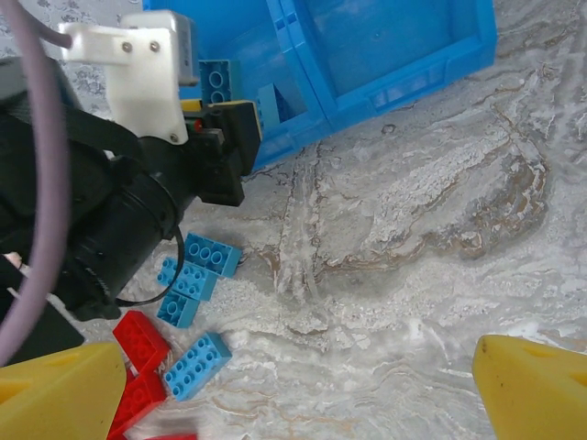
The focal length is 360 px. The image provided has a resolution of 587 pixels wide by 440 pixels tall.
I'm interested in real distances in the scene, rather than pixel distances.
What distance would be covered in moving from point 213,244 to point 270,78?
0.705 feet

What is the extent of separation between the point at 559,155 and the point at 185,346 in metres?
0.40

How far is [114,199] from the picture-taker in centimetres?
19.7

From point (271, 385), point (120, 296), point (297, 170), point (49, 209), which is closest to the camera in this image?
point (49, 209)

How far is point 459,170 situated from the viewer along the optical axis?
32.3 cm

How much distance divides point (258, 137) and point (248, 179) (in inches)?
4.58

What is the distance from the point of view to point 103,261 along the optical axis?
183mm

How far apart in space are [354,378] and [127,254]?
0.21m

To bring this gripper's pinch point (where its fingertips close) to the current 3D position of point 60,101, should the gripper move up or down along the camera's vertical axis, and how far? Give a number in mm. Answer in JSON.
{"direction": "up", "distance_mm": 84}

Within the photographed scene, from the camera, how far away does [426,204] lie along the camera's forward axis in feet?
1.07

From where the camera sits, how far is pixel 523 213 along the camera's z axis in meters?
0.29

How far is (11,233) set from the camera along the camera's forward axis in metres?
0.16

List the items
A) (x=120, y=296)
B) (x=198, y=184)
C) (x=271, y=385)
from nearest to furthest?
(x=198, y=184) → (x=271, y=385) → (x=120, y=296)

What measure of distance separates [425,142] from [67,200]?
0.30 m

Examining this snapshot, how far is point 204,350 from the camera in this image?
34.8cm

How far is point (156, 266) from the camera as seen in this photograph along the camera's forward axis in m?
0.43

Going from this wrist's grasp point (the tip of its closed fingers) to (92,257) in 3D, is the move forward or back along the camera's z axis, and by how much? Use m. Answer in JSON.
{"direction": "forward", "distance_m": 0.085}

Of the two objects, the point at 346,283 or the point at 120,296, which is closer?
the point at 346,283

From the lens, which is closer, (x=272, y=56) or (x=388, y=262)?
(x=388, y=262)

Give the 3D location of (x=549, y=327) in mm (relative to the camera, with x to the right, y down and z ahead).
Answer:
(190, 80, 263)

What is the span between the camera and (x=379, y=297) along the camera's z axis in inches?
12.51

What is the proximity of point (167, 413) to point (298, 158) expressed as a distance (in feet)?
0.99

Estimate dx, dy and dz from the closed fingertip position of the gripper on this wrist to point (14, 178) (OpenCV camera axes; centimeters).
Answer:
(-11.7, -5.3, 5.3)

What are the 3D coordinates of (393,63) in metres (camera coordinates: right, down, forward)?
(0.106, -0.167, 0.380)

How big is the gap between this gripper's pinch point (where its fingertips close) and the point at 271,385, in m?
0.27

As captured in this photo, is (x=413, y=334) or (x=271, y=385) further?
(x=271, y=385)

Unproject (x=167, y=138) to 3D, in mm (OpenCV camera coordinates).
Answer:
(-84, -54, 236)
